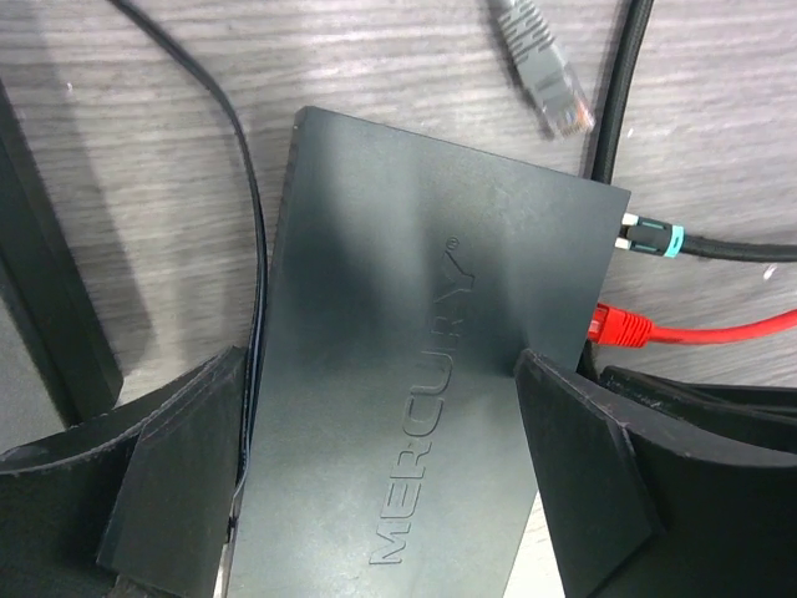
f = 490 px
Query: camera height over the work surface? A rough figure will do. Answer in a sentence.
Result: The lens's height over the work surface is 15 cm.
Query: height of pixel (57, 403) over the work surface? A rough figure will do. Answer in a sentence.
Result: Measured up from the work surface, pixel (57, 403) is at 3 cm.
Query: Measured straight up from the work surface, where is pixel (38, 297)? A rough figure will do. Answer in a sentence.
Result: Measured up from the work surface, pixel (38, 297) is at 2 cm.
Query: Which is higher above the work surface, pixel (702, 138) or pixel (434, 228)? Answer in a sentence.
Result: Of pixel (702, 138) and pixel (434, 228), pixel (434, 228) is higher.
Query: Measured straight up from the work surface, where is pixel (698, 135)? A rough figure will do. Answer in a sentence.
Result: Pixel (698, 135) is 0 cm above the work surface.
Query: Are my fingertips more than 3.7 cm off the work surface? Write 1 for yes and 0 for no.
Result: 0
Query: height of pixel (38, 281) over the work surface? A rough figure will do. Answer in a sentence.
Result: Relative to the work surface, the height of pixel (38, 281) is 2 cm.
